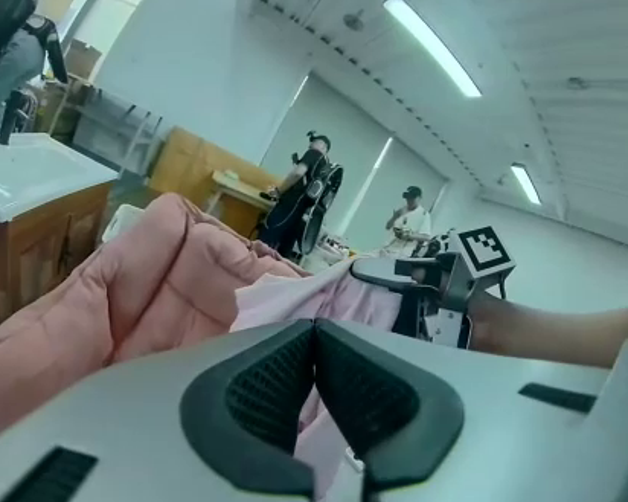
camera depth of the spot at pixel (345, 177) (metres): 3.49
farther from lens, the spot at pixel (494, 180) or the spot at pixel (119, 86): spot at pixel (494, 180)
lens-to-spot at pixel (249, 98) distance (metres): 2.39
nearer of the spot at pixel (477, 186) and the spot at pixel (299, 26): spot at pixel (299, 26)
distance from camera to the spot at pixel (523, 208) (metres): 3.47
